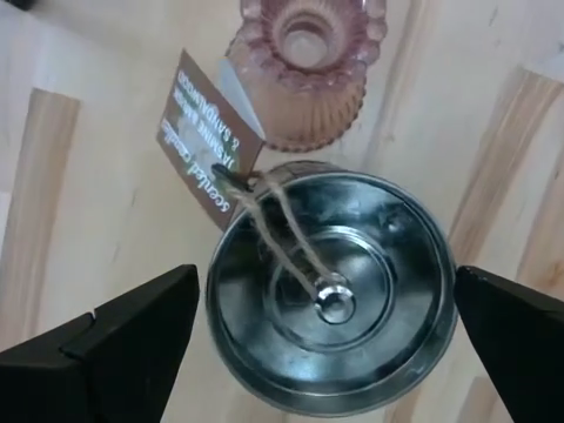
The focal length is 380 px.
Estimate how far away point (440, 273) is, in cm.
10.9
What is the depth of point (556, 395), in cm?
7.2
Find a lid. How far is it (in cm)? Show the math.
Location: (331, 354)
Endpoints: (207, 300), (452, 288)
Span in pixels = sqrt((452 - 207)**2 + (300 - 288)**2) = 245 px
True span ~ 7.0 cm
Distance from the camera = focal length * true span / span in pixels = 380 * 7.0 / 245 = 10.9 cm
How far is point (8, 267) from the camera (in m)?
0.188
